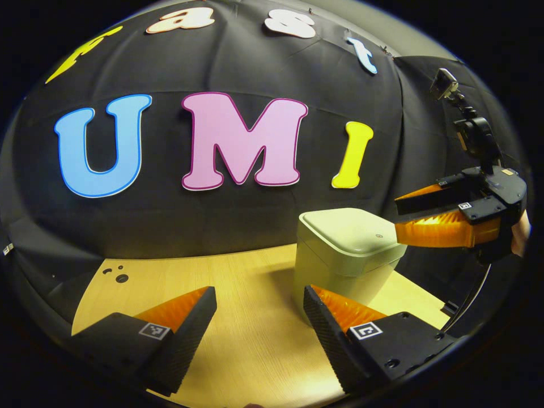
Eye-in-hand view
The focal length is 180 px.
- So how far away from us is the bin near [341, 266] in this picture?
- Looks like 25.2 cm.
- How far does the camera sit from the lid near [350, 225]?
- It's 33.7 cm away.
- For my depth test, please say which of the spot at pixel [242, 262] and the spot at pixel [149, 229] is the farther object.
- I think the spot at pixel [242, 262].
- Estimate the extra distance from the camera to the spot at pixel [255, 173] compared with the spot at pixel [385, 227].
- The spot at pixel [255, 173] sits 15.8 cm further back.
